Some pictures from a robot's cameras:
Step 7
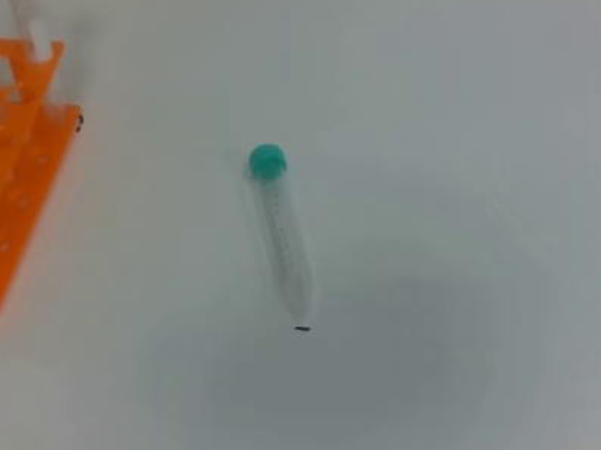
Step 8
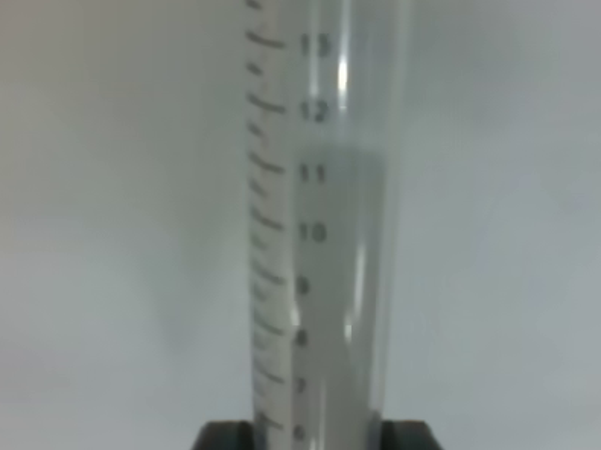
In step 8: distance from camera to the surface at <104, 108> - 17.8 centimeters.
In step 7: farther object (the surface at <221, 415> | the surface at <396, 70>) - The surface at <396, 70>.
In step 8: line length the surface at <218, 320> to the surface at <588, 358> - 8.1 centimeters.
